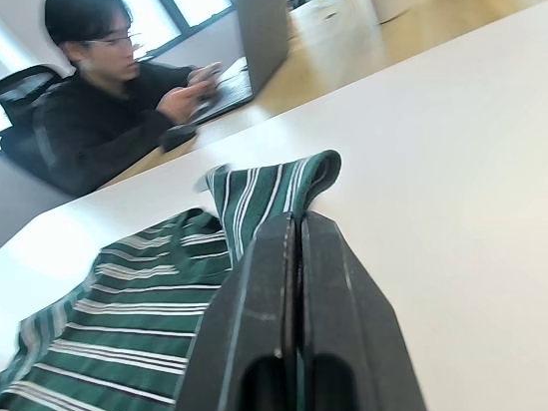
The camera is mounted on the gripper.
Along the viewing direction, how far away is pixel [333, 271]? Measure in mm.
64 millimeters from the camera.
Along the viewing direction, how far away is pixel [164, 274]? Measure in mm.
259 millimeters from the camera.
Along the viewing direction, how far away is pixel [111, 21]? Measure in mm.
784 millimeters from the camera.
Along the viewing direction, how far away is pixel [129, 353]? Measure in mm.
211 millimeters from the camera.
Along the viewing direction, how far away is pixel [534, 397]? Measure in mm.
91 millimeters from the camera.
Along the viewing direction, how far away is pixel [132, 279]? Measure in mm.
281 millimeters from the camera.
